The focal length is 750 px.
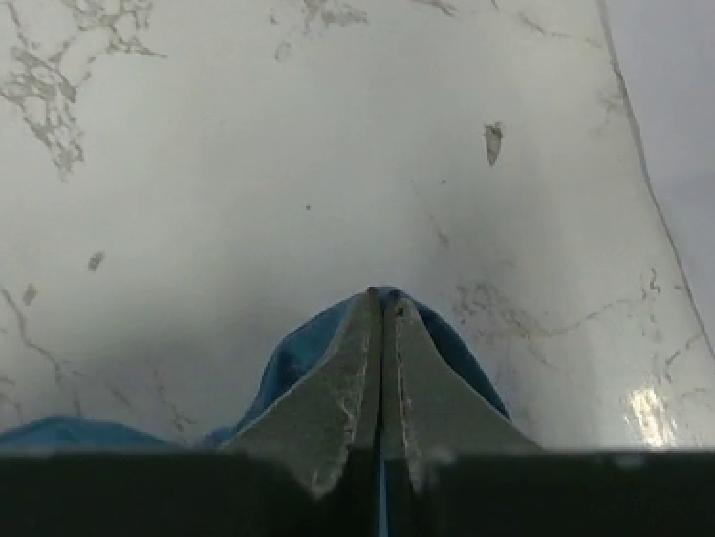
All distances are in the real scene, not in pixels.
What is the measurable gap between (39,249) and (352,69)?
12.9cm

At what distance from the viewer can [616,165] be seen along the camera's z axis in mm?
221

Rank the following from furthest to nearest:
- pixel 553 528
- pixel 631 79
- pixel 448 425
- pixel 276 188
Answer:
pixel 276 188
pixel 631 79
pixel 448 425
pixel 553 528

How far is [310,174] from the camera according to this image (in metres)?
0.245

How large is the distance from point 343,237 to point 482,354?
58 millimetres

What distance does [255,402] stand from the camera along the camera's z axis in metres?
0.241

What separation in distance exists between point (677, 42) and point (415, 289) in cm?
10.9

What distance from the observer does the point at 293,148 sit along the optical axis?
24.7 cm

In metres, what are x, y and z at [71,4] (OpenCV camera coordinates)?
(-0.103, -0.095, 0.268)

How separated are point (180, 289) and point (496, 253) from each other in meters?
0.107

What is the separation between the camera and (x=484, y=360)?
9.11 inches

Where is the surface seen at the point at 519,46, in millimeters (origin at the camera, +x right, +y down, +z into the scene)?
(51, -70, 228)

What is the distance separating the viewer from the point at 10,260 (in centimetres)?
27.4

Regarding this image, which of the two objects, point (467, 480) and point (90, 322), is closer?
point (467, 480)

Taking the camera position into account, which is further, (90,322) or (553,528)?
(90,322)

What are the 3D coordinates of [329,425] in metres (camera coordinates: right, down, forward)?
(-0.003, 0.018, 0.087)

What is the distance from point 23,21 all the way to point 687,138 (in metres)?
0.233

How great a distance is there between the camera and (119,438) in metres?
0.254

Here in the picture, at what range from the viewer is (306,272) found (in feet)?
0.807

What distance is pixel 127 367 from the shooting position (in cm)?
26.2

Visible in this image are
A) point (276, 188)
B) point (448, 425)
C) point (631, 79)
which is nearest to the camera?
point (448, 425)

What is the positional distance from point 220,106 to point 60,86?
6.3 cm
